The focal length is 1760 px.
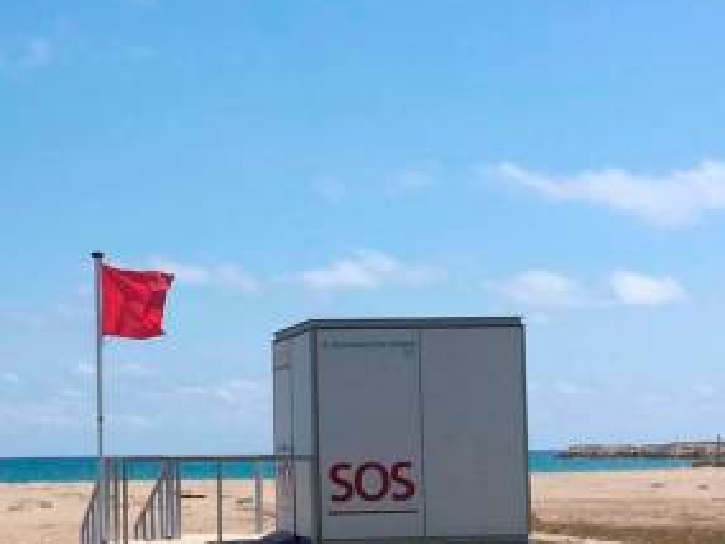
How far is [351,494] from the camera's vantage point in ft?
73.5

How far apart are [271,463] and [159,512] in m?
2.18

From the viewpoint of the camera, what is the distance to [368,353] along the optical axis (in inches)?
882

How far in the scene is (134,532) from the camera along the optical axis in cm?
2342

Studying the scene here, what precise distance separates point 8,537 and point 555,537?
14.1 meters

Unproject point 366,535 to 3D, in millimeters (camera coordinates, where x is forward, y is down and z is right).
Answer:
(22457, 3312, 31)

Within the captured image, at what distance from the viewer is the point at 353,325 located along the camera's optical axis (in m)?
22.3

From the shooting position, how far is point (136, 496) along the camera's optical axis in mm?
62104

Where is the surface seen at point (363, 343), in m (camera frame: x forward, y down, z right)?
(22.38, 0.90, 0.00)

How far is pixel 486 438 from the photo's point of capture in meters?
22.8

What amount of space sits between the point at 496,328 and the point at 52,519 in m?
33.9

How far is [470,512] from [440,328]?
7.77ft

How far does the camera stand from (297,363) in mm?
23057

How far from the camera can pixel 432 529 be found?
892 inches

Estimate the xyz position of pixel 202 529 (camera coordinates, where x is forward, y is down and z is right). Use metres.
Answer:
(43.47, 6.37, -3.93)

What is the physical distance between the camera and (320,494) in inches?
875
